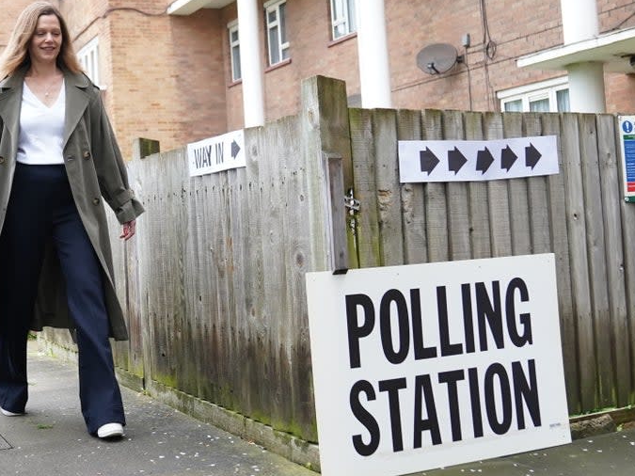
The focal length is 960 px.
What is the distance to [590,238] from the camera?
16.1 ft

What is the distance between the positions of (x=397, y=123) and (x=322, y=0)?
13488 millimetres

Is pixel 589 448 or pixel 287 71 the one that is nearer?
pixel 589 448

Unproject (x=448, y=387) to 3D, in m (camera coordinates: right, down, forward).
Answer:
(0.50, 0.57, 3.77)

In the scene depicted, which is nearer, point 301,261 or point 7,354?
point 301,261

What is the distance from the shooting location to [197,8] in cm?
2008

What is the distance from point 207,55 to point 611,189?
16.6 metres

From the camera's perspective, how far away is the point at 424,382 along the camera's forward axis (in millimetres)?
3718

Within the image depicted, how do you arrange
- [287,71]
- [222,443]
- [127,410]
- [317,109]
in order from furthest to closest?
[287,71], [127,410], [222,443], [317,109]

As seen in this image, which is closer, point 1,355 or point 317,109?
point 317,109

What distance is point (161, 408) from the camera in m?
5.61

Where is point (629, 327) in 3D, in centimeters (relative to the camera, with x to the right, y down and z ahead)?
(157, 45, 506)

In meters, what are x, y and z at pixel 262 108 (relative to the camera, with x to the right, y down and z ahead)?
(-1.01, -2.39, 17.80)

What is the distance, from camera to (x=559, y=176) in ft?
15.8

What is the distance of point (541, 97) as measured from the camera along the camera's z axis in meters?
13.1

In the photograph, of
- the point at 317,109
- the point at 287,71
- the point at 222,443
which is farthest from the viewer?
the point at 287,71

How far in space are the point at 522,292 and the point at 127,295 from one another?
3.08m

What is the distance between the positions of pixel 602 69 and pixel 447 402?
26.8ft

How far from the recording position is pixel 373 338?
3.60 meters

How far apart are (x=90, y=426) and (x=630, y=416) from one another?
270 cm

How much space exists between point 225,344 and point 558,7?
8.97 m

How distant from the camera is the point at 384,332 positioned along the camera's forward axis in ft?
11.9

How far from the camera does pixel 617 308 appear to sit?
5.01 m
